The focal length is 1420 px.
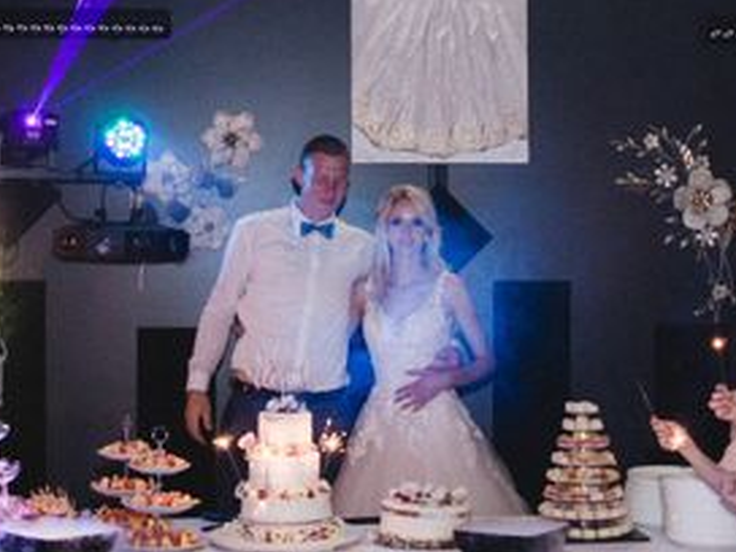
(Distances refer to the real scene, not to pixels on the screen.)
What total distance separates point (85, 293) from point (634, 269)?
277cm

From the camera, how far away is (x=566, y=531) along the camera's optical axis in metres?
4.26

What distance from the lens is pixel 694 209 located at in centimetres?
689

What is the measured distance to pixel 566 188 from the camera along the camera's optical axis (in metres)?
7.21

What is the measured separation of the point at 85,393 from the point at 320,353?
1.79m

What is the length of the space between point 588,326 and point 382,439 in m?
2.07

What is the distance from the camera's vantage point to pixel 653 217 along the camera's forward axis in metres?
7.28

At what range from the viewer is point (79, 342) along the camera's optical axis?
7053 millimetres

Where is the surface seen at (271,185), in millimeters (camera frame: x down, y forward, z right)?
(-453, 7098, -481)

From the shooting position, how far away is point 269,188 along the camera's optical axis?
7.10 m

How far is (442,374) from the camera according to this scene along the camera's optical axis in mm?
5332

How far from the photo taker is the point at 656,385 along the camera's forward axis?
7.14 meters

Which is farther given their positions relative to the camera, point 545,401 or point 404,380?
point 545,401

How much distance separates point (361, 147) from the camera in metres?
7.05

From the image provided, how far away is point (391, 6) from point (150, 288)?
1852mm

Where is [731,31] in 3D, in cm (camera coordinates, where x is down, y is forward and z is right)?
(-124, 723, 184)

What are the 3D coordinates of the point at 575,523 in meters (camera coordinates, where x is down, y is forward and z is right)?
(0.74, 4.27, 0.62)

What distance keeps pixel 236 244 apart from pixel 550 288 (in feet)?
6.27

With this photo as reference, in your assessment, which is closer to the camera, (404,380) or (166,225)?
(404,380)

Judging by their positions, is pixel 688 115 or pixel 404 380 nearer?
pixel 404 380

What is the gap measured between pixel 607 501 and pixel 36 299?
3.65 m
